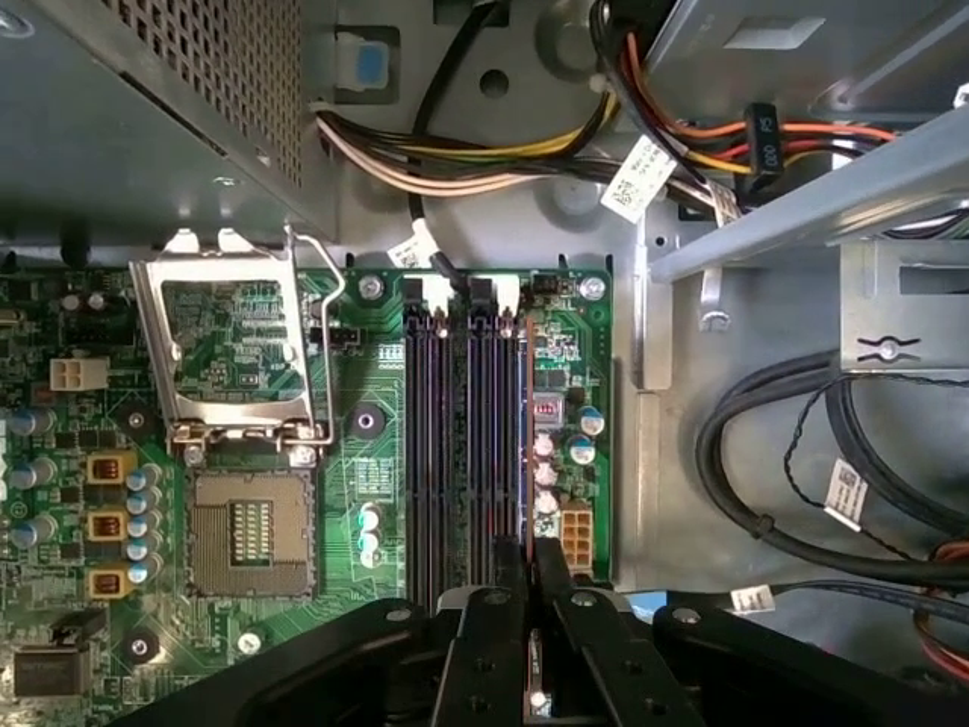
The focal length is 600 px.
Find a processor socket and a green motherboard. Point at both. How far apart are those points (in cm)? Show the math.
Processor socket: at (249, 532), depth ≈ 19.7 cm
Green motherboard: at (364, 500), depth ≈ 19.8 cm
Offset across the image ≈ 3.9 cm
Depth offset = 19.8 − 19.7 = 0.1 cm
Distance = √(offset across the image² + depth offset²) = √(3.9² + 0.1²) = 3.9 cm
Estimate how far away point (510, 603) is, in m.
0.115
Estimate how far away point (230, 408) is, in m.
0.190
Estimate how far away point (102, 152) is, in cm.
10.9
